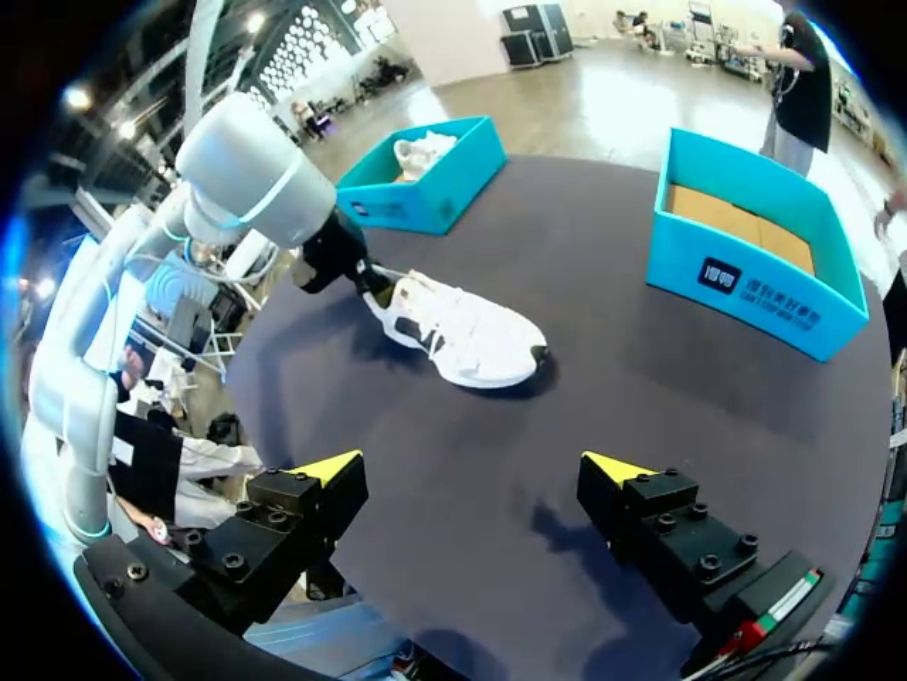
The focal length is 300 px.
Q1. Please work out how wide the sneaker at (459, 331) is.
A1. 4.4 in

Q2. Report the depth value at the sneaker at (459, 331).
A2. 14.8 in

